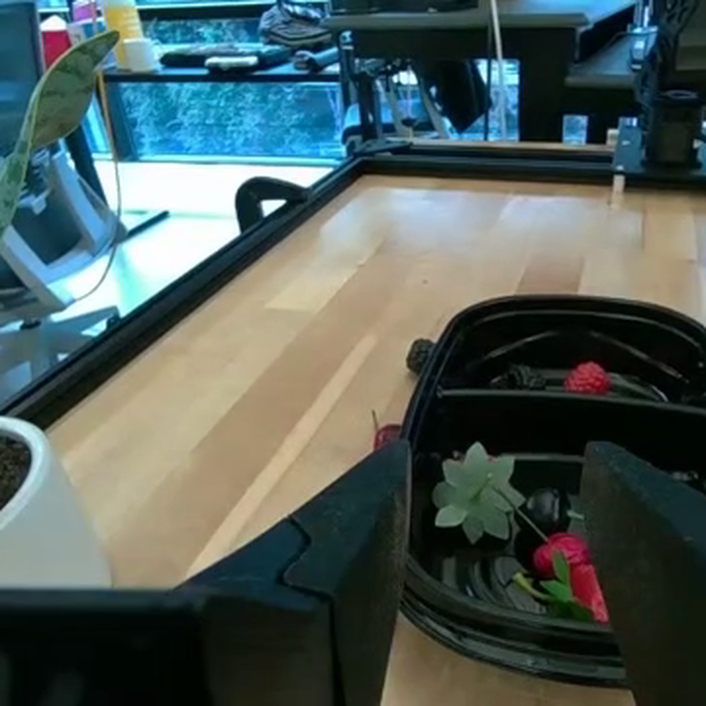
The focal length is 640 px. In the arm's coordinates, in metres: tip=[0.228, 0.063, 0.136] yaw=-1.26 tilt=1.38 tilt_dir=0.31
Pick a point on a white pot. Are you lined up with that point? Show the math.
White pot: at (34, 550)
Where the gripper would land if it went straight down: below the picture
Offset right in the picture: about -0.158 m
Offset up in the picture: about 0.073 m
Picture right, in the arm's axes = (cos(yaw), sin(yaw)) = (cos(-1.26), sin(-1.26)) = (0.306, -0.952)
Picture up, in the arm's axes = (-sin(yaw), cos(yaw)) = (0.952, 0.306)
Move = offset right * picture right + offset up * picture up = -0.158 * (0.306, -0.952) + 0.073 * (0.952, 0.306) = (0.021, 0.173) m
Goal = tip + move = (0.228, 0.063) + (0.021, 0.173) = (0.249, 0.236) m
Length of the move = sqrt(0.021^2 + 0.173^2) = 0.174 m
Lined up (within 0.02 m)? 0.174 >= 0.02, so no
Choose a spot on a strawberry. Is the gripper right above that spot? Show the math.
Strawberry: at (591, 375)
Where the gripper would land if it went straight down: below the picture
Offset right in the picture: about 0.068 m
Offset up in the picture: about 0.215 m
Picture right, in the arm's axes = (cos(yaw), sin(yaw)) = (cos(-1.26), sin(-1.26)) = (0.306, -0.952)
Picture up, in the arm's axes = (-sin(yaw), cos(yaw)) = (0.952, 0.306)
Move = offset right * picture right + offset up * picture up = 0.068 * (0.306, -0.952) + 0.215 * (0.952, 0.306) = (0.225, 0.001) m
Goal = tip + move = (0.228, 0.063) + (0.225, 0.001) = (0.453, 0.064) m
Length of the move = sqrt(0.225^2 + 0.001^2) = 0.225 m
Lined up (within 0.02 m)? 0.225 >= 0.02, so no
